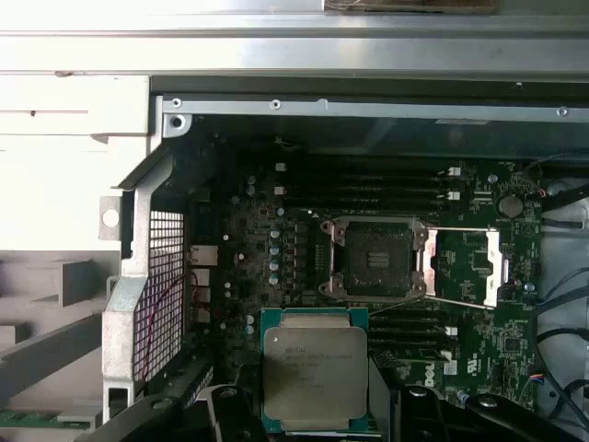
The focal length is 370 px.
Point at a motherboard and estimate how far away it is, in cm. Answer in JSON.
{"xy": [426, 243], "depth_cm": 31.7}
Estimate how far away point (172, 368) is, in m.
0.27
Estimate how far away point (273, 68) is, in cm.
34.7
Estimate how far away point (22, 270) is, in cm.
35.3
